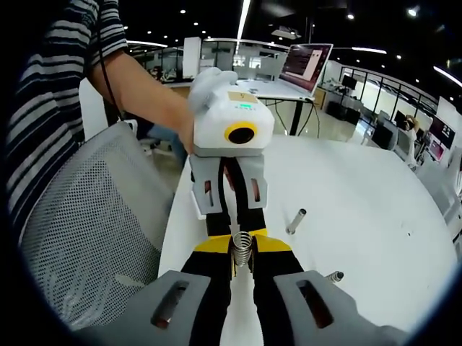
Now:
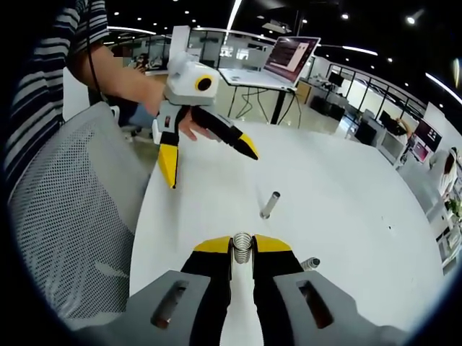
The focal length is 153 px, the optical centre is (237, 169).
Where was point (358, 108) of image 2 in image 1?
[373, 110]
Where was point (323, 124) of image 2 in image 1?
[340, 129]
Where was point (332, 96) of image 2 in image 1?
[347, 100]
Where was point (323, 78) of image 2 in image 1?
[336, 82]
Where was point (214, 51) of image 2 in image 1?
[227, 61]
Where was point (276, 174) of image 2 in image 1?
[299, 189]
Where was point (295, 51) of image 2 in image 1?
[309, 59]
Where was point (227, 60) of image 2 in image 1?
[241, 69]
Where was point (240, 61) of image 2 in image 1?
[253, 70]
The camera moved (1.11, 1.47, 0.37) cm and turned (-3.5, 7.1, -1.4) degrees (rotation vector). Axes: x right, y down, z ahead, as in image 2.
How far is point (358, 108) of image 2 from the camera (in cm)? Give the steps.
In image 1: (373, 110)
Lens distortion: too large to triangulate
Depth by eye ≈ 366.8 cm
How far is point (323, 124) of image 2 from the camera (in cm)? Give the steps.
In image 1: (340, 129)
Lens distortion: too large to triangulate
Depth by eye ≈ 333.6 cm
